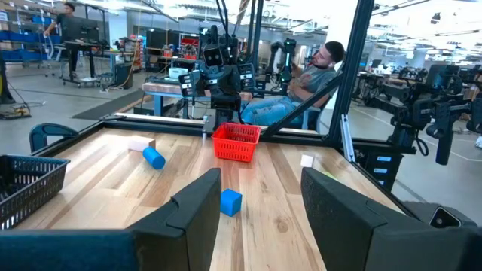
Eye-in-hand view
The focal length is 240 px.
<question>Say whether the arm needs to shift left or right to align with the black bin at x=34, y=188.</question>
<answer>left</answer>
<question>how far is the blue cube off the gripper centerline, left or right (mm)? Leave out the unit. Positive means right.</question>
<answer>-29</answer>
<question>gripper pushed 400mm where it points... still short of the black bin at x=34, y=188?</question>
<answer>no</answer>
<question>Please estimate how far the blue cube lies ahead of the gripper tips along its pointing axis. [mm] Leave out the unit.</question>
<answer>248</answer>
